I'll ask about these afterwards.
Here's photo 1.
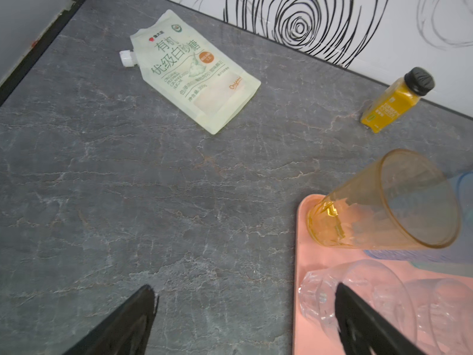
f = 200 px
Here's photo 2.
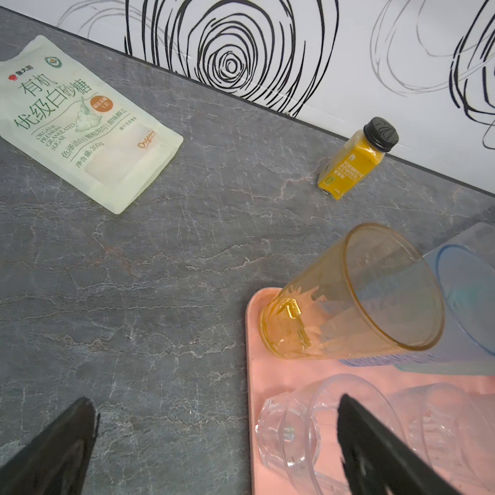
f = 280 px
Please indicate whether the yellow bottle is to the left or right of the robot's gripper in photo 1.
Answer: Right.
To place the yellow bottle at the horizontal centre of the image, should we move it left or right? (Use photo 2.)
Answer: Left.
